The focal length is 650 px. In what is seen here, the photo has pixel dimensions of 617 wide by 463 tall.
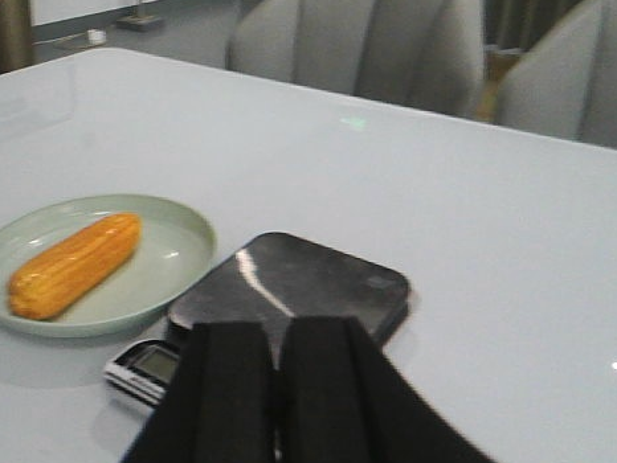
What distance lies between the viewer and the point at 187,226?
588 millimetres

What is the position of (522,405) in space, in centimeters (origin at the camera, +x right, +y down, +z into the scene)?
(13.8, 11.2, 44.7)

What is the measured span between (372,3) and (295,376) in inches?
48.31

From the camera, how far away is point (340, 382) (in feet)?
0.311

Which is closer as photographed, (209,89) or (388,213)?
(388,213)

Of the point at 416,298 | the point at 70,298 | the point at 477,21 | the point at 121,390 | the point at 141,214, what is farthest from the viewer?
the point at 477,21

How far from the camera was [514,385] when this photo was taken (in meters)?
0.462

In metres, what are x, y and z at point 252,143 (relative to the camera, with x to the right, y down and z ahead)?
(-0.070, -0.110, 0.808)

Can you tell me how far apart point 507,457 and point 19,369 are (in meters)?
0.322

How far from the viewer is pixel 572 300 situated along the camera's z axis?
1.800ft

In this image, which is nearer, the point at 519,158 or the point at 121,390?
the point at 121,390

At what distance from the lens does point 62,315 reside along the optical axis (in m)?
0.485

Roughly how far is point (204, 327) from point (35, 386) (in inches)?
14.99

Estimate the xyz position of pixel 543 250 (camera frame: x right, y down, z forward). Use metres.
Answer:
(0.212, 0.016, 0.614)

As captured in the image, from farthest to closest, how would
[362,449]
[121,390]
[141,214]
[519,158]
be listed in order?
[519,158], [141,214], [121,390], [362,449]

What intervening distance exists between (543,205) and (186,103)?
503 millimetres

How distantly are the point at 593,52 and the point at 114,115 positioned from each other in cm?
74.5

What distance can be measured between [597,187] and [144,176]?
0.495 meters

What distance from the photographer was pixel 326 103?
37.08 inches

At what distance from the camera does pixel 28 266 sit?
47.4cm

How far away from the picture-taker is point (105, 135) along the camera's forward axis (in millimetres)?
813

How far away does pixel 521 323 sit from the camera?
1.704ft
